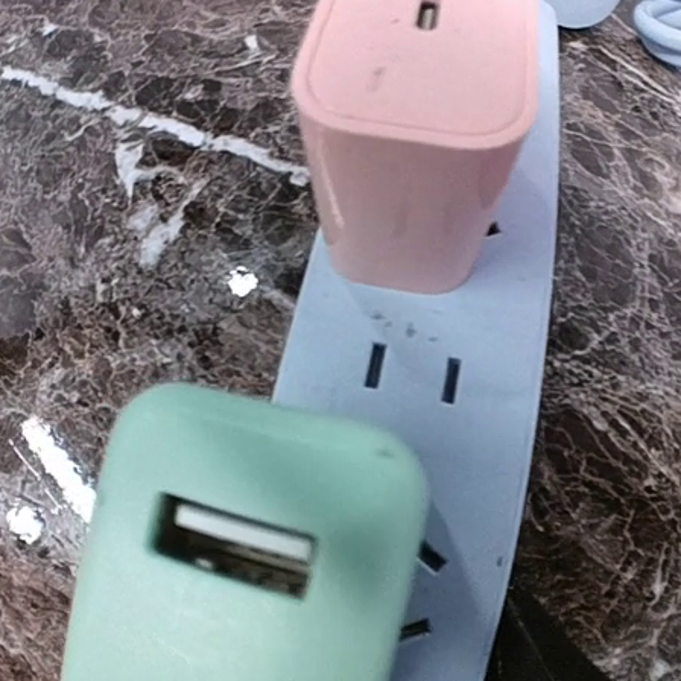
Q: If a robot sorting these two by position mixed up its rule and ordered them right-to-left instead of left-to-right, which comes first, the green USB charger or the pink charger plug?
A: the green USB charger
B: the pink charger plug
A: B
Q: A sideways reach starts at the pink charger plug and ends at the green USB charger. Which image direction is that, left or right?
A: left
B: right
A: A
Q: After mirroring the image left-to-right, which would appear higher, the pink charger plug or the green USB charger?
A: the pink charger plug
B: the green USB charger
A: A
